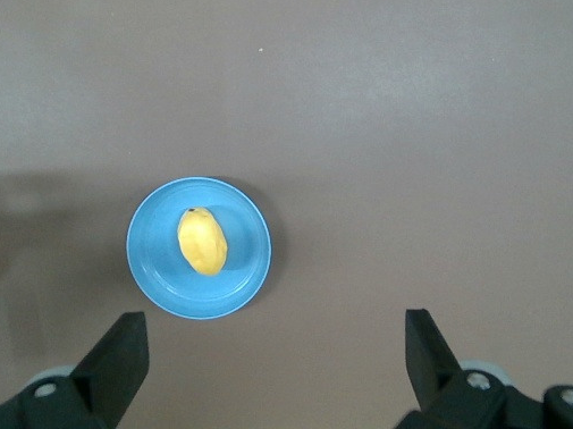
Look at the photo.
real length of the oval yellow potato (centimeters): 9
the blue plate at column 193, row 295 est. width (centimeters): 19
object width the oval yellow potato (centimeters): 5
